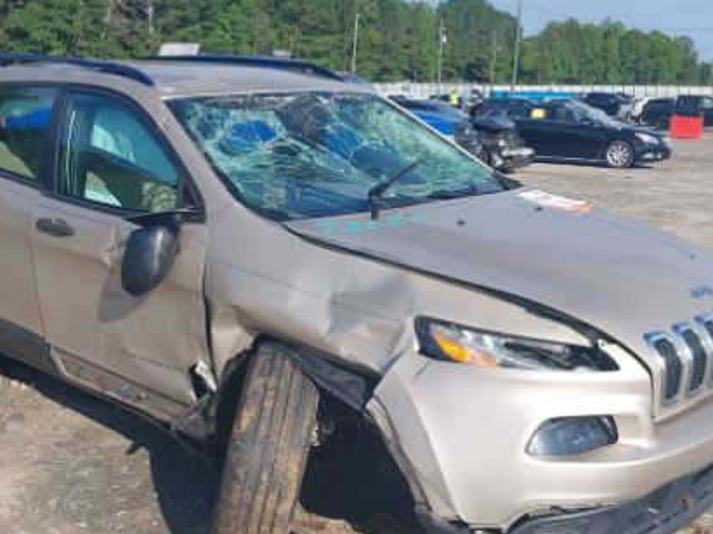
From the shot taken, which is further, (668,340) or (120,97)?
(120,97)

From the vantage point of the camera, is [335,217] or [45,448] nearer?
[335,217]

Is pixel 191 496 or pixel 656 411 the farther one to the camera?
pixel 191 496

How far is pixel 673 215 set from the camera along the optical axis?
1314 cm

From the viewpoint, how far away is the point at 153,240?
3.46m

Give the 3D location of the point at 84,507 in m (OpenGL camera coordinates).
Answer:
(-1.19, -1.05, -4.02)

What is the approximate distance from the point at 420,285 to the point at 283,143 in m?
1.27

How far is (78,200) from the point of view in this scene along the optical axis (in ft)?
13.4

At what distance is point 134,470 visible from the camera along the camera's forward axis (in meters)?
4.37

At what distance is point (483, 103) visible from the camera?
2459 cm

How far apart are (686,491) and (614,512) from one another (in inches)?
14.1

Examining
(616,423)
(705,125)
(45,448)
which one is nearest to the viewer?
(616,423)

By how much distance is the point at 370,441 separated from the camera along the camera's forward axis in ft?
11.7

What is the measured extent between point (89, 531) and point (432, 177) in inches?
83.2

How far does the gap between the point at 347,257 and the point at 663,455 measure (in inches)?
46.5

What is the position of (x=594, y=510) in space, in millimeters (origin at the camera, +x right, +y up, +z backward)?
(708, -726, -2784)

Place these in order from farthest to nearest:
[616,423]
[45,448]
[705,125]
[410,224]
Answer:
[705,125] → [45,448] → [410,224] → [616,423]

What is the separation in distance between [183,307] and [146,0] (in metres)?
73.4

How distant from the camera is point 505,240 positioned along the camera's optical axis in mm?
3406

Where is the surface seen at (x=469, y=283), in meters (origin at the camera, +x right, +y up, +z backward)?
(0.35, -0.05, -2.94)

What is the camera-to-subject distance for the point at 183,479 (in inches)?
168

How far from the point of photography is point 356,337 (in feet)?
9.85

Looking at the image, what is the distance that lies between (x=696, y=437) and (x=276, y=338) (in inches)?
55.9
